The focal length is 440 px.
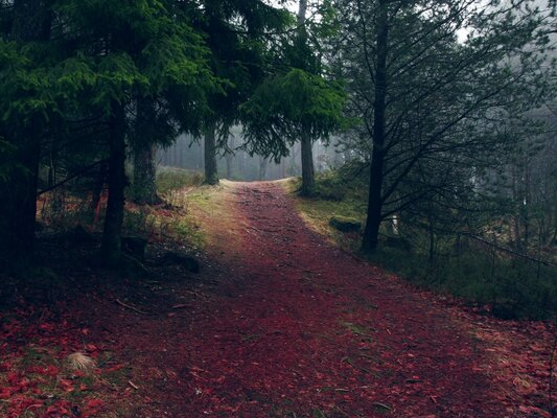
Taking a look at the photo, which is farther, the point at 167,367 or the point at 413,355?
the point at 413,355

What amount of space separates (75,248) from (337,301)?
558 centimetres

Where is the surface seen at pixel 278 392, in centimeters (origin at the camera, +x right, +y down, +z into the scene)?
(0, 232, 555)

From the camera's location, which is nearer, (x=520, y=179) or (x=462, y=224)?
(x=462, y=224)

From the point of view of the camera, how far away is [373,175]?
13.6m

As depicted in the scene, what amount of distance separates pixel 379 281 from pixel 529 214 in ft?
18.7

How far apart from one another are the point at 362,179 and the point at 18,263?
11781 mm

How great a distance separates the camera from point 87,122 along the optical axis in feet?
27.9

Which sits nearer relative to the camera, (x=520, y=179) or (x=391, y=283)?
(x=391, y=283)

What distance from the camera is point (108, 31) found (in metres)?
6.97

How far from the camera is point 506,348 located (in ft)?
23.8

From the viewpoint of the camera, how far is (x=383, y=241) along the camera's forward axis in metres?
15.4

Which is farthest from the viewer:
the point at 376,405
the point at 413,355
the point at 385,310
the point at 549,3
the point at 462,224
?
the point at 462,224

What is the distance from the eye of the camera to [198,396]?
5.24 m

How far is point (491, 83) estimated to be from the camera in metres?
11.4

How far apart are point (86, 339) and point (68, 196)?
708cm

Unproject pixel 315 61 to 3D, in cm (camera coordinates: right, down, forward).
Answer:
(80, -323, 960)

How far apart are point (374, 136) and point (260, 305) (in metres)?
7.08

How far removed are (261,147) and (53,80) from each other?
205 inches

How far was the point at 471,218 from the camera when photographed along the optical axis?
12614 millimetres

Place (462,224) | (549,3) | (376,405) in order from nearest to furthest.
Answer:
(376,405), (549,3), (462,224)

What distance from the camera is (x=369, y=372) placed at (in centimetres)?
631

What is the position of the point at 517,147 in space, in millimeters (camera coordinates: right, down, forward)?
(6374, -1630, 11900)
